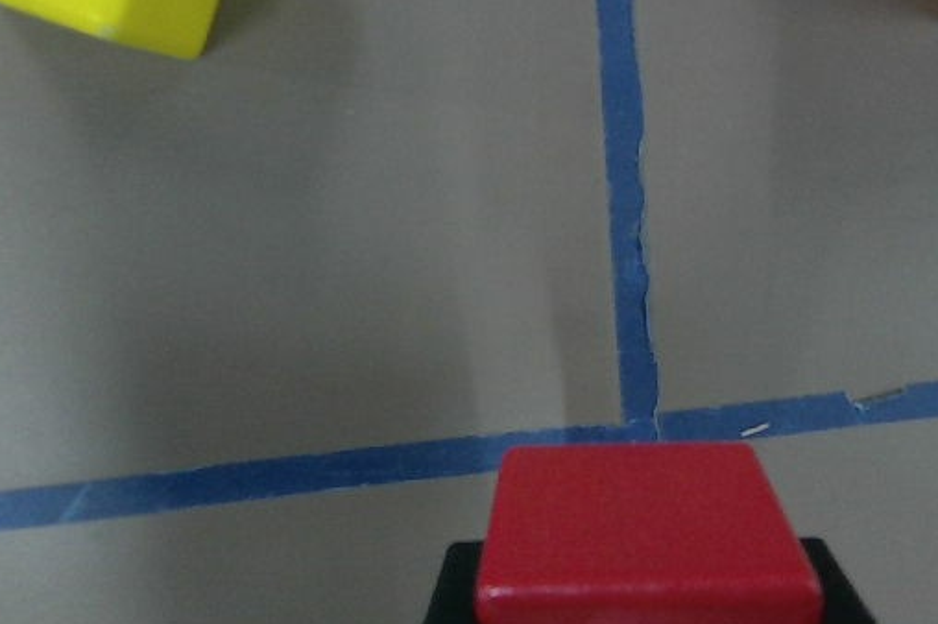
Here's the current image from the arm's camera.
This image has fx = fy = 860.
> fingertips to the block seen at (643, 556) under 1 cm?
no
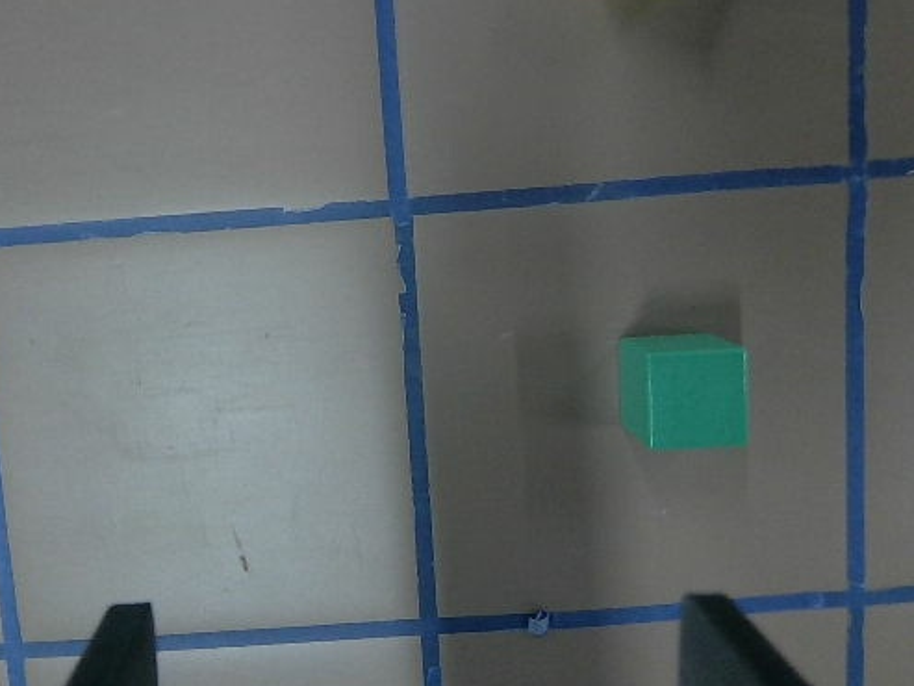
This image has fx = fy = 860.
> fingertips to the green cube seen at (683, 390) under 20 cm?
no
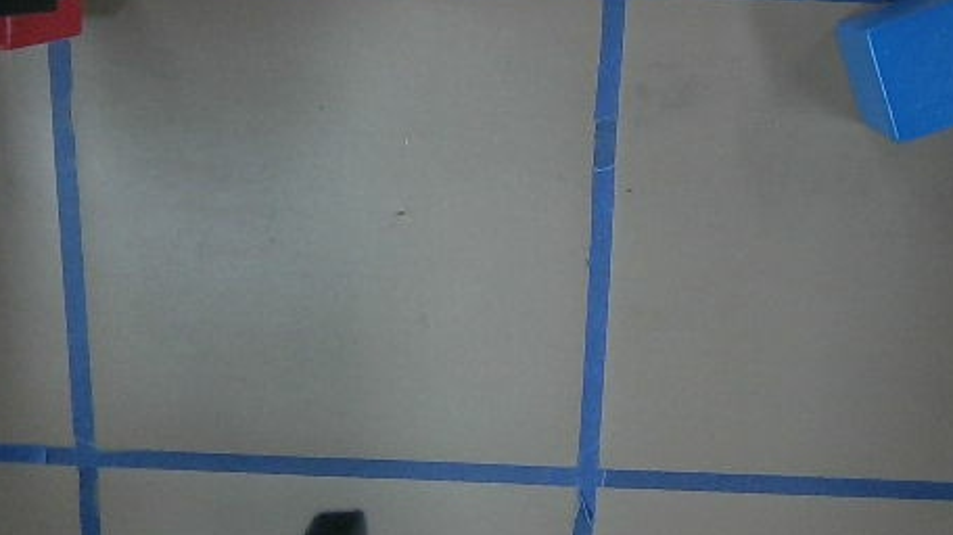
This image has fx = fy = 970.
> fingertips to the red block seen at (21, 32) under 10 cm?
no
